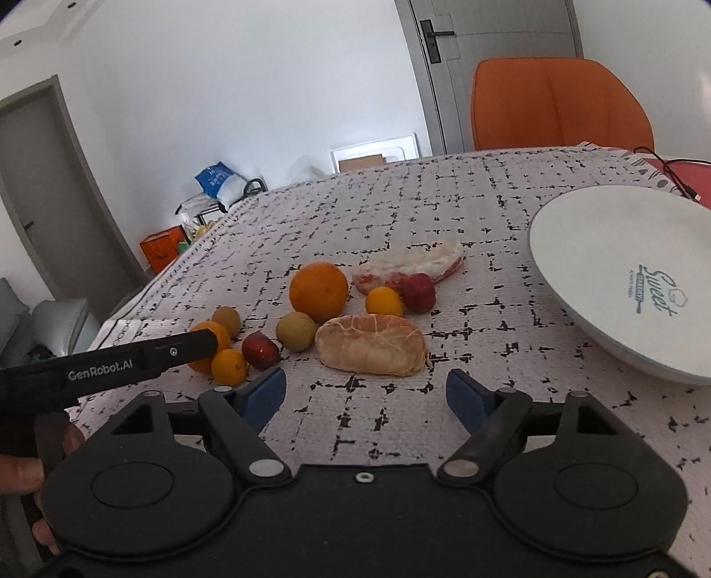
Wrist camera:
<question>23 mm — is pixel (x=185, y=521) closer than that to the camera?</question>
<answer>No.</answer>
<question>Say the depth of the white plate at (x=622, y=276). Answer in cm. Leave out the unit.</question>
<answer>17.8</answer>
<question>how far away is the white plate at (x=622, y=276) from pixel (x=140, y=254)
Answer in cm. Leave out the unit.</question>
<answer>297.1</answer>
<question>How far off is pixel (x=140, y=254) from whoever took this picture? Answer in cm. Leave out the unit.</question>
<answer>229.8</answer>
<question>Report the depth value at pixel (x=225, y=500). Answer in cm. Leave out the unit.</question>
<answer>4.4</answer>
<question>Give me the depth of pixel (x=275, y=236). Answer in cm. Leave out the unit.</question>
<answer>37.5</answer>
